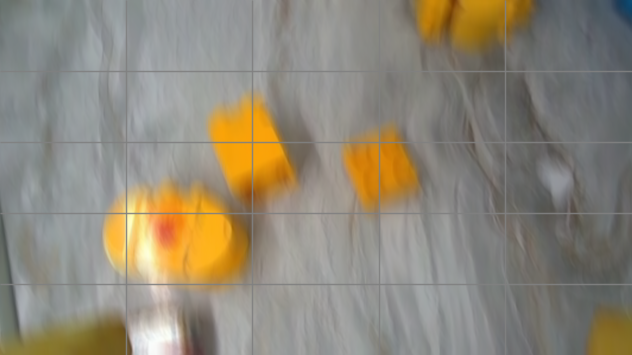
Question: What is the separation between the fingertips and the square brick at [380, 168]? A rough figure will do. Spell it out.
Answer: Fifteen centimetres

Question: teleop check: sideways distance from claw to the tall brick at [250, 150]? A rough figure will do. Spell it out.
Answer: Five centimetres to the left

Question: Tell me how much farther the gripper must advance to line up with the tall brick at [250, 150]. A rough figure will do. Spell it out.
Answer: Fourteen centimetres

